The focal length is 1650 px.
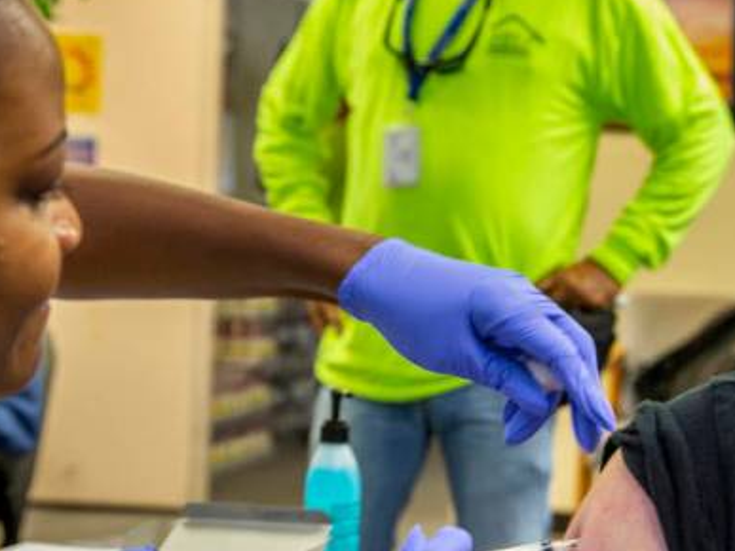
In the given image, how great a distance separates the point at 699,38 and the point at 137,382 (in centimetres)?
271

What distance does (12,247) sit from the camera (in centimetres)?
84

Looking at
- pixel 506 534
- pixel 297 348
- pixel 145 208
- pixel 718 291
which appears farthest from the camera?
pixel 297 348

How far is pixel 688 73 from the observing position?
310 centimetres

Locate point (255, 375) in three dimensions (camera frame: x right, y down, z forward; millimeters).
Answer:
(-509, 458, 7621)

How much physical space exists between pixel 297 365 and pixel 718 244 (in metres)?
2.46

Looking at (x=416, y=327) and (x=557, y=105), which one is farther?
(x=557, y=105)

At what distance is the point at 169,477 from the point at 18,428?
141 inches

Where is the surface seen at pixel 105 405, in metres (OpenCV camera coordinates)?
(-1.08, 0.54, 6.95)

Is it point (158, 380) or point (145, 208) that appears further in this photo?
point (158, 380)

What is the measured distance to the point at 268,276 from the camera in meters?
1.68

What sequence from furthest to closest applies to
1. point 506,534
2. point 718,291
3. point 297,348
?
1. point 297,348
2. point 718,291
3. point 506,534

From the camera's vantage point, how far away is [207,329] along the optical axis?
6.89 meters

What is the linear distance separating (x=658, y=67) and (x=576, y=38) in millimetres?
162

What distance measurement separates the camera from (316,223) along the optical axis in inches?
68.0

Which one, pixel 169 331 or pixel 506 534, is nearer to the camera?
pixel 506 534

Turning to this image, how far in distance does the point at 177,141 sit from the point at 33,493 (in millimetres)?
1634

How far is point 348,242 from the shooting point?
172 cm

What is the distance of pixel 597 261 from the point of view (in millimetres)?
2927

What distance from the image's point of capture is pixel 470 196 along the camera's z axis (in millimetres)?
2906

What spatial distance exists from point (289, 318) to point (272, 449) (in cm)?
65

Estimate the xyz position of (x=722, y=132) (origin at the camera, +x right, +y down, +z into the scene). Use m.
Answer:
(0.69, -0.28, 3.15)

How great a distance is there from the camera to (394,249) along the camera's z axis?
1707 millimetres
